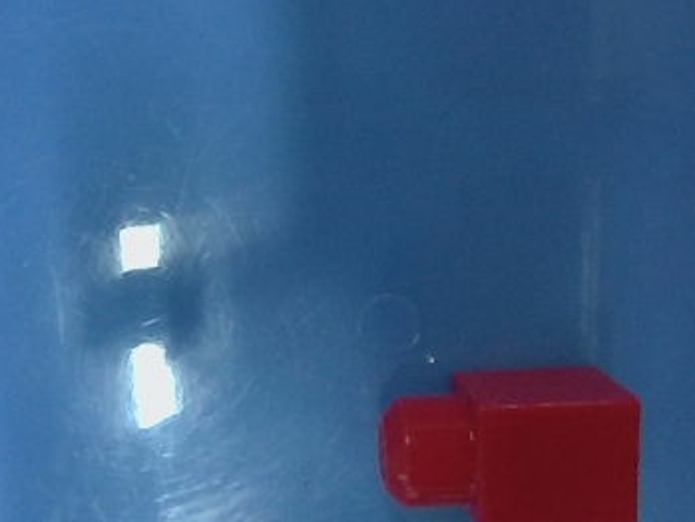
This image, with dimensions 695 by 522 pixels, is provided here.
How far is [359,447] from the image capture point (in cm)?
24.2

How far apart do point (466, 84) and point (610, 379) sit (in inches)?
3.17

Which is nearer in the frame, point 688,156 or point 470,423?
point 470,423

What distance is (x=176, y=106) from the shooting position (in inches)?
8.81

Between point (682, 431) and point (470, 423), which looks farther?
point (682, 431)

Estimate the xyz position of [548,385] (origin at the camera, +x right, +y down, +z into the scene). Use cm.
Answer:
(4.9, 3.0, 22.9)

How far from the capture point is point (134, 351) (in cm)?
23.2

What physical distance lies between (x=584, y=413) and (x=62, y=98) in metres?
0.14

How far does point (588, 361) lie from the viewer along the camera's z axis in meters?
0.24

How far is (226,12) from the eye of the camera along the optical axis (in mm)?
222

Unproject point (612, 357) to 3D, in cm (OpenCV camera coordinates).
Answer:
(6.8, 2.5, 24.5)

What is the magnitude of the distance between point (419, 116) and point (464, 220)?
29mm

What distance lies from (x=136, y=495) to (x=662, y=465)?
0.14 metres

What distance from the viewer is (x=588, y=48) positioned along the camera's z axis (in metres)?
0.23

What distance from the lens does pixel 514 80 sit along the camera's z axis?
0.759 feet

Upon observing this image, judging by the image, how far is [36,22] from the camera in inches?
8.54

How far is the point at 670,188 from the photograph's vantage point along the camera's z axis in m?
0.24

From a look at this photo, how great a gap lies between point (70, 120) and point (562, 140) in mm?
122

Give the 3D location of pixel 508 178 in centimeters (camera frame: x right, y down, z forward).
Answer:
(4.0, -2.1, 23.5)

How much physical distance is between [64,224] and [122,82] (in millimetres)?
38
